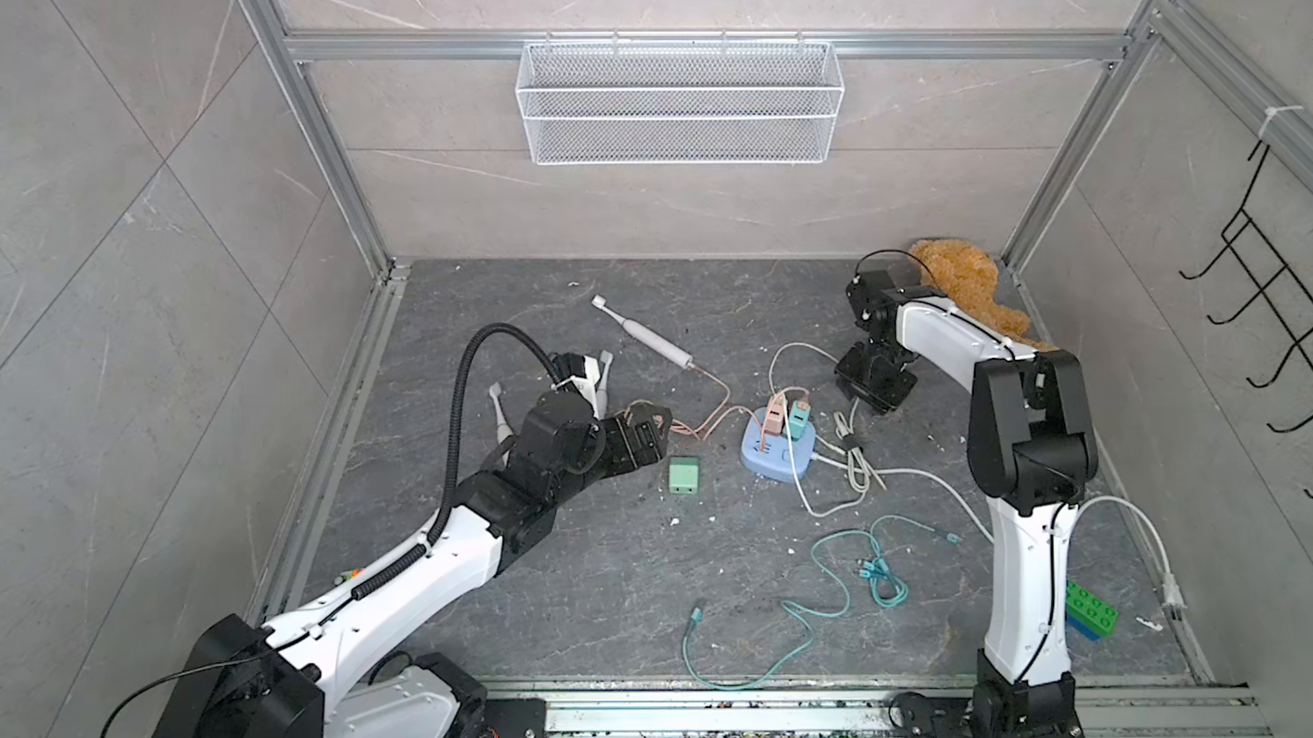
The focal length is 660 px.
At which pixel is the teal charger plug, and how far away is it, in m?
(800, 413), 0.936 m
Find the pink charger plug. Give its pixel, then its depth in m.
(774, 414), 0.936 m
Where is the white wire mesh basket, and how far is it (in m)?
(720, 112), 0.900 m
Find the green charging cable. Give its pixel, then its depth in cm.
(924, 524), 91.3 cm
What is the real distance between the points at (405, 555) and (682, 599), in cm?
44.3
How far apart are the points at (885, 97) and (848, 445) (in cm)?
53.2
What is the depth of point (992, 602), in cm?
67.7
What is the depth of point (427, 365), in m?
1.088
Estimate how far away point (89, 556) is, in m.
0.652
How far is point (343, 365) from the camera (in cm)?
114.8
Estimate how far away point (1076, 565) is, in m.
0.881
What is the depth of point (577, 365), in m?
0.752
